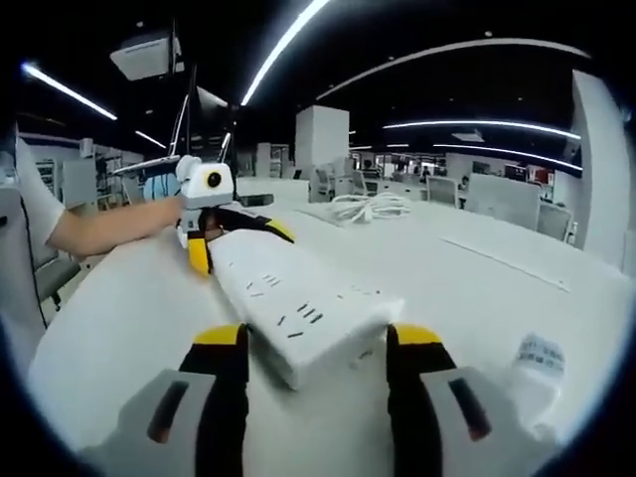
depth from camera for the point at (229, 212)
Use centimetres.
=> 29.5 centimetres
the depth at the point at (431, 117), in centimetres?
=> 353.7 centimetres
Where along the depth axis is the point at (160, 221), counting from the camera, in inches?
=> 12.1 inches
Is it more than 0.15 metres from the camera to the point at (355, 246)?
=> yep
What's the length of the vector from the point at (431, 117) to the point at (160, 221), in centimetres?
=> 499.1 centimetres
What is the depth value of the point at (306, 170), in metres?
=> 3.881 metres
